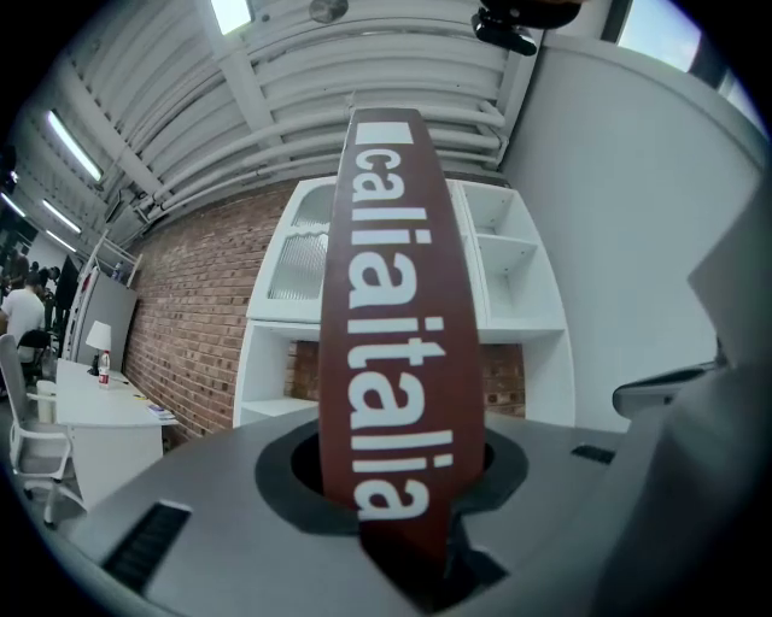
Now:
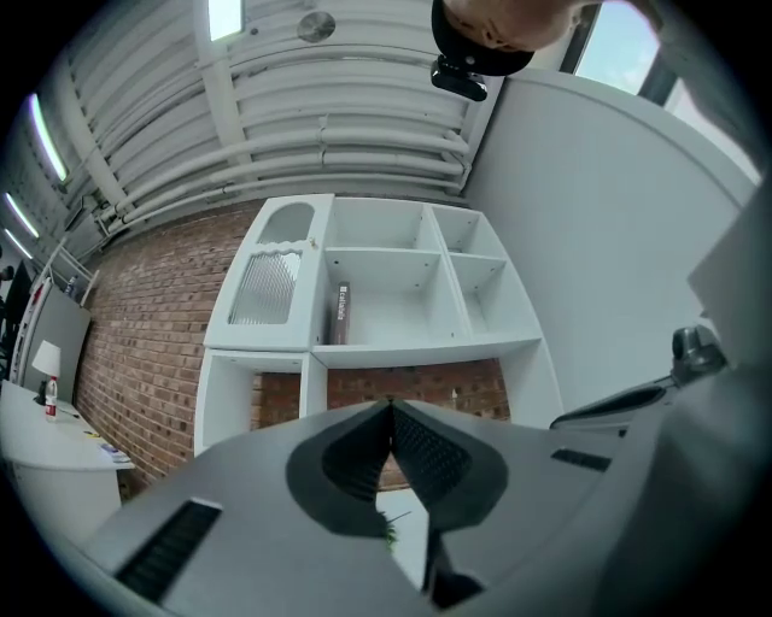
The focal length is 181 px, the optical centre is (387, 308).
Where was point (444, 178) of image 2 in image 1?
[480, 152]
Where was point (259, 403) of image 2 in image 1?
[294, 367]
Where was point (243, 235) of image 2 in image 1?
[278, 215]
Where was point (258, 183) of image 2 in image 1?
[291, 164]
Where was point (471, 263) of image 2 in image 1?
[500, 245]
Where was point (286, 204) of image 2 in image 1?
[317, 186]
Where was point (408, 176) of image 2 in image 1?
[441, 151]
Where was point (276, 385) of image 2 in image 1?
[310, 352]
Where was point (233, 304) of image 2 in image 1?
[272, 280]
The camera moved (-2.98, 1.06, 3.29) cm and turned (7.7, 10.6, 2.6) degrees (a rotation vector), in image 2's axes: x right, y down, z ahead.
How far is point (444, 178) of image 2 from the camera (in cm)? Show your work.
In image 1: (480, 152)
Lens distortion: too large to triangulate
Depth by eye ~ 123.0 cm
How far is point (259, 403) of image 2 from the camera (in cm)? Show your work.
In image 1: (294, 367)
Lens distortion: too large to triangulate
Depth by eye ~ 55.9 cm
